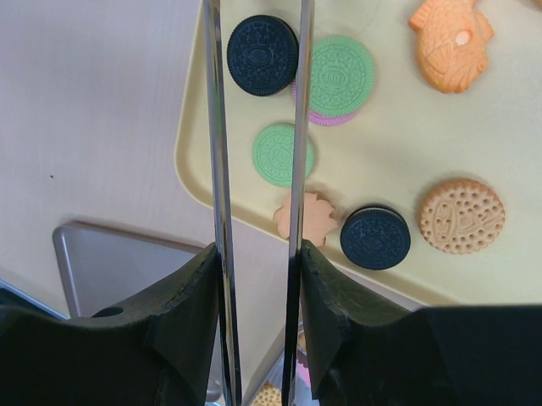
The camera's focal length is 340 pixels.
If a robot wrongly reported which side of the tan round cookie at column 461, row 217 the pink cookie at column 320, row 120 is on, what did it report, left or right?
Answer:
right
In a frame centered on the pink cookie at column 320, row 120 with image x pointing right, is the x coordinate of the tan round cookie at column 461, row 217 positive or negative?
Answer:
positive
